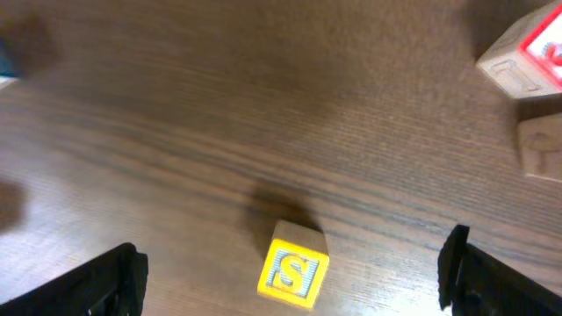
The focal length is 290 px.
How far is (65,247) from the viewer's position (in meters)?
0.18

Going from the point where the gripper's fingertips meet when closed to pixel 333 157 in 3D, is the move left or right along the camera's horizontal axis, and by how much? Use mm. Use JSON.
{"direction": "right", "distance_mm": 32}

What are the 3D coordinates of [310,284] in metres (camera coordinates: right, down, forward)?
(0.007, 0.029, 0.064)

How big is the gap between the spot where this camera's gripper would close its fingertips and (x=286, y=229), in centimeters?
6.3

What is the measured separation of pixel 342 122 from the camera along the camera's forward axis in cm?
16.2

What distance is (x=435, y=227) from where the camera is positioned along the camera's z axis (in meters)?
0.17

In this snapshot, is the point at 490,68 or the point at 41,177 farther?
the point at 41,177

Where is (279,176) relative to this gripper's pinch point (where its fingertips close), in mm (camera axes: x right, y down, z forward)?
(1, -23, 73)

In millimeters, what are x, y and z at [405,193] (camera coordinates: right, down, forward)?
(73, 21, 164)

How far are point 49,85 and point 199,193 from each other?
11.3cm

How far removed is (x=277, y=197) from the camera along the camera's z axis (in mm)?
169

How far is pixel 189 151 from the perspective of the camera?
170 mm

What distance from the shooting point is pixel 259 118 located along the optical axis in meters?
0.17

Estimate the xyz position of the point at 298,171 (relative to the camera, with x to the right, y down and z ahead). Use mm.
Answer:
(11, 8, 167)

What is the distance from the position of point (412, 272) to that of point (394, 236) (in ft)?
0.08

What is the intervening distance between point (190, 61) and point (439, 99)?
142mm

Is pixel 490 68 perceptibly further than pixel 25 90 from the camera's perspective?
No

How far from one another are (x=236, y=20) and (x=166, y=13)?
0.04 metres

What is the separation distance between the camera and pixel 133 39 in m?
0.17

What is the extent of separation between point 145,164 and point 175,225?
0.04m

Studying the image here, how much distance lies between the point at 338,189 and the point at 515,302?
0.11 m

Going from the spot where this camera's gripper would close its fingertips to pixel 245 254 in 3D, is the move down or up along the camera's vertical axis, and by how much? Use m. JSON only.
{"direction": "down", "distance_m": 0.025}

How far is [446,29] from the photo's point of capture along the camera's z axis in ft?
0.50

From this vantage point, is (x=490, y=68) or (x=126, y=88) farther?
(x=126, y=88)

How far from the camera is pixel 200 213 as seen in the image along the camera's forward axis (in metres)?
0.17
